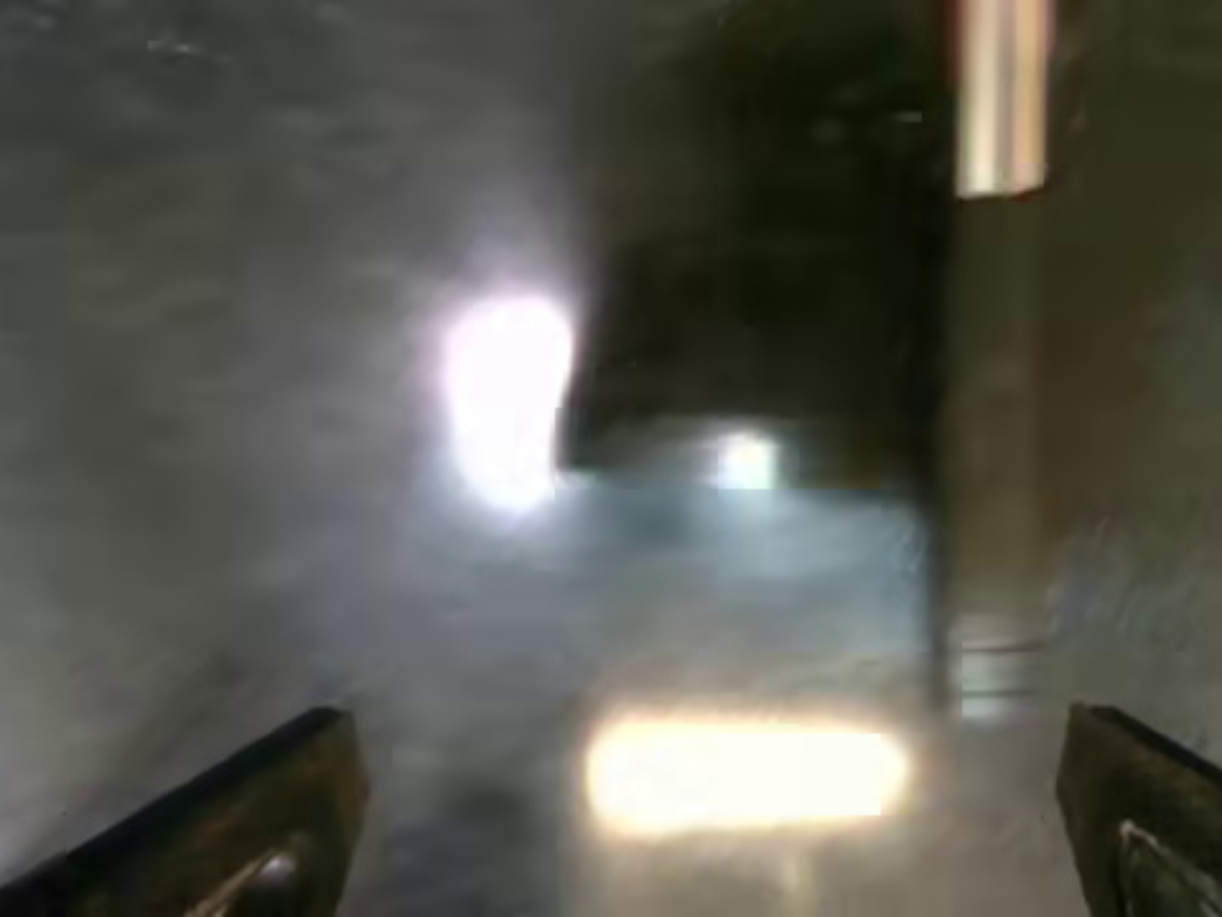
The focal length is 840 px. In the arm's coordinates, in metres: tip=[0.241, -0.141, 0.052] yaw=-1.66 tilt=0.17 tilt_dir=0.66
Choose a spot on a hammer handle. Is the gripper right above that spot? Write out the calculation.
Hammer handle: pixel (999, 383)
Where the gripper would land: (765, 485)
Offset right in the picture ≈ 0.045 m
Offset up in the picture ≈ 0.022 m
Picture right, in the arm's axes = (cos(yaw), sin(yaw)) = (cos(-1.66), sin(-1.66)) = (-0.089, -0.996)
Picture up, in the arm's axes = (-sin(yaw), cos(yaw)) = (0.996, -0.089)
Move = offset right × picture right + offset up × picture up = 0.045 × (-0.089, -0.996) + 0.022 × (0.996, -0.089) = (0.018, -0.047) m
New position = tip + move = (0.241, -0.141) + (0.018, -0.047) = (0.259, -0.188) m
Length of the move = √(0.018² + (-0.047)²) = 0.050 m
Lined up (within 0.02 m)? 0.050 ≥ 0.02, so no
